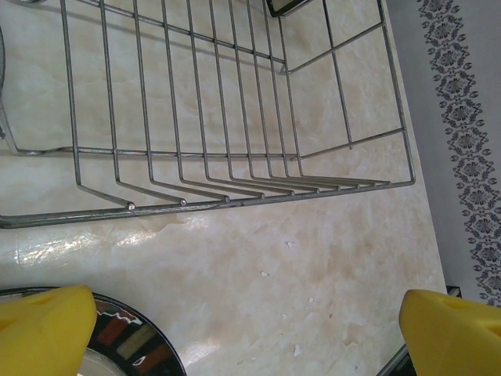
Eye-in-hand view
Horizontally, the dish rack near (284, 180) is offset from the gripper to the right.
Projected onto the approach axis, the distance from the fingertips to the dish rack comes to 10.1 inches.
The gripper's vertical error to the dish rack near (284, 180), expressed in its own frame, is 2.9 inches down.
